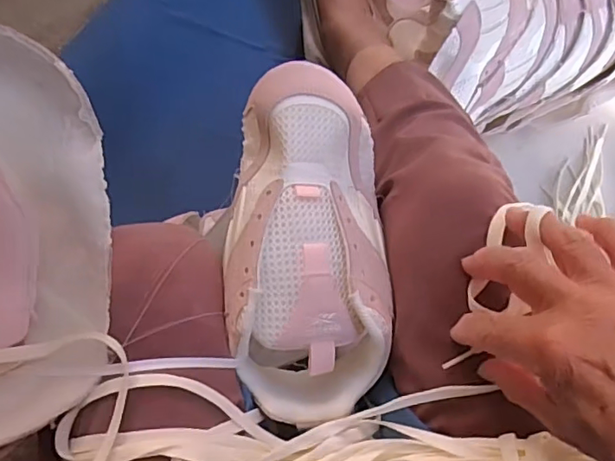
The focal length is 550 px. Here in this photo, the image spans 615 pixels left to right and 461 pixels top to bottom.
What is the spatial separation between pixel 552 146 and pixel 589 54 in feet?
0.544

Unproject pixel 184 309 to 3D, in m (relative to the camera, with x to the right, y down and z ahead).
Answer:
(-0.074, 0.047, 0.328)

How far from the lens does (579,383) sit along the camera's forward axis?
0.757 feet

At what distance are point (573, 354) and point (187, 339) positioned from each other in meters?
0.207

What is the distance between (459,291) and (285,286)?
4.03 inches

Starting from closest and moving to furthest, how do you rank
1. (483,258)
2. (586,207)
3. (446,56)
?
(483,258) < (446,56) < (586,207)

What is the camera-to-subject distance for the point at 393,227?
0.363 meters

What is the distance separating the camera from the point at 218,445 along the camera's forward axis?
0.302 meters

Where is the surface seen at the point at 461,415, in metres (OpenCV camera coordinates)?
(0.090, 0.108, 0.317)

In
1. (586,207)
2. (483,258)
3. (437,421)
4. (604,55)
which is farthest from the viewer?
(586,207)

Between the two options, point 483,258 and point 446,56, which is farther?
point 446,56

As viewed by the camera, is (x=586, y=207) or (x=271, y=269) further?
(x=586, y=207)

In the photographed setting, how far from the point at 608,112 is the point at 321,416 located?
2.086ft

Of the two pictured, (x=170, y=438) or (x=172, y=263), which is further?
(x=172, y=263)

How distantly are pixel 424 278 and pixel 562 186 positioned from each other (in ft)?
1.488

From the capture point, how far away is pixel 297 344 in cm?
32.4

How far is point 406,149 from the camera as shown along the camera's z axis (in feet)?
1.323

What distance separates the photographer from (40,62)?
0.244m

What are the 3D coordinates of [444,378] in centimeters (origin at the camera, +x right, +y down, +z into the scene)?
(8.0, 8.6, 31.8)

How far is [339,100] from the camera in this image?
34.4cm

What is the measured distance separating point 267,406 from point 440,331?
0.382 ft

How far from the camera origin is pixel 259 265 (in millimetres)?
320

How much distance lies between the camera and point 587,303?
0.801 feet
